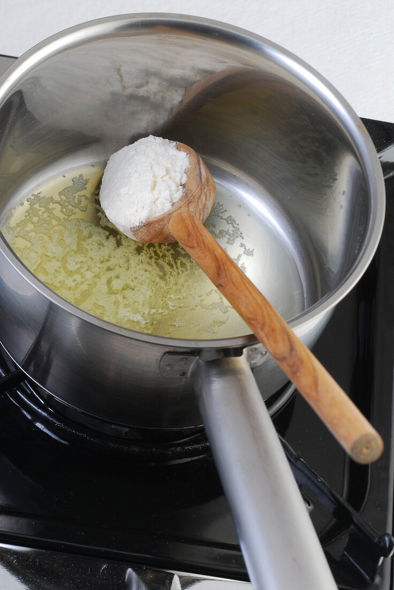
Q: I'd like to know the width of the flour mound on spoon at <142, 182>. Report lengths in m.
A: 0.044 m
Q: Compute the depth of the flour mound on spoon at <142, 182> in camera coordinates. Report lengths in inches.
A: 15.4 in
